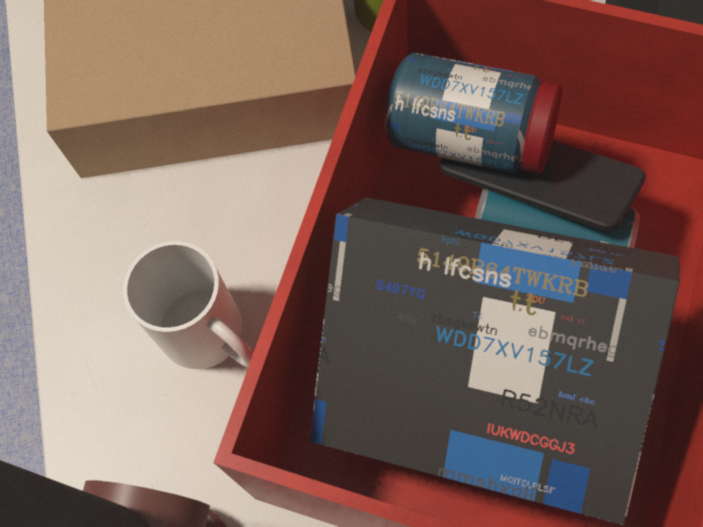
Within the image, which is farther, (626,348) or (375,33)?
(375,33)

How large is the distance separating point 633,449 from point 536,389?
7.0cm

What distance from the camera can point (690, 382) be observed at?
2.290 feet

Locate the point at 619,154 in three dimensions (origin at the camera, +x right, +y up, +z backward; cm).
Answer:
(23.6, 9.6, -83.6)

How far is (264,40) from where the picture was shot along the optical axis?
0.802 m

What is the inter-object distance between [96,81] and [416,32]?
272mm

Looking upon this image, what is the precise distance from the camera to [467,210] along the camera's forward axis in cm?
82.5

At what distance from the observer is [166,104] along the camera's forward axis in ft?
2.574

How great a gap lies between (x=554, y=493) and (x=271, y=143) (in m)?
0.403

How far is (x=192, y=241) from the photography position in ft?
2.737

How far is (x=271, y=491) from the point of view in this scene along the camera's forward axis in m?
0.644

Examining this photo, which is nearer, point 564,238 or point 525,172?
point 564,238

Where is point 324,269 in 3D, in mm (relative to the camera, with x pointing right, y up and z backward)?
(-20, -4, -723)

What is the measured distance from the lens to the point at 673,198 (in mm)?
817

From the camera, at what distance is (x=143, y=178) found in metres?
0.860

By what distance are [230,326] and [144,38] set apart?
0.261 m

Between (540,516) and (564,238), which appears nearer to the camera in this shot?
(564,238)
